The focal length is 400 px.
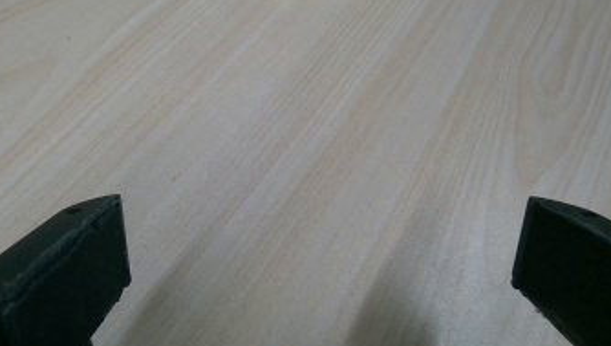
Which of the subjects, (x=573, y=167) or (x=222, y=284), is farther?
(x=573, y=167)

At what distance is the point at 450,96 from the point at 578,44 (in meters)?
0.081

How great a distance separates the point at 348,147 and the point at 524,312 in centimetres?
7.4

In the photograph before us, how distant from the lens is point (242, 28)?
161 millimetres

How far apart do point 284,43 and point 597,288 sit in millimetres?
130

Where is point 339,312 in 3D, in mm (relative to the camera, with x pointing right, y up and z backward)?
(9, -39, -112)

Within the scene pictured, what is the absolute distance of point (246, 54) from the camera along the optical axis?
155 mm

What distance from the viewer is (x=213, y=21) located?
0.527 feet

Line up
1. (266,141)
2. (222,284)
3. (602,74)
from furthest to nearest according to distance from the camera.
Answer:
(602,74) → (266,141) → (222,284)

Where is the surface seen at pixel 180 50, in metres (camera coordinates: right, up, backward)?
(-0.048, 0.047, -0.150)

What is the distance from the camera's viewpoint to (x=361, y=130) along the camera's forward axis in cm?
14.5

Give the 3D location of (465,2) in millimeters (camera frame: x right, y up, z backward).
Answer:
(76, 81, -194)

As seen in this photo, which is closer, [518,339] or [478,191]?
[518,339]

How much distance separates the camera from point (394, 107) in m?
0.153

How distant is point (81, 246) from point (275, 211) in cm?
6.5

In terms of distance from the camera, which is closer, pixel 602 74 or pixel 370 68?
pixel 370 68

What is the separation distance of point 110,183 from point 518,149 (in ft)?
0.474

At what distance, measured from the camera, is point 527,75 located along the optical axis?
0.174 metres

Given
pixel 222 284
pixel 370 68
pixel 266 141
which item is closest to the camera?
pixel 222 284

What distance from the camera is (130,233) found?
113mm

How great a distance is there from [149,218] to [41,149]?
0.043 meters

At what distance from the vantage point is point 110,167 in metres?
0.122

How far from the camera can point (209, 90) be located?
0.469ft
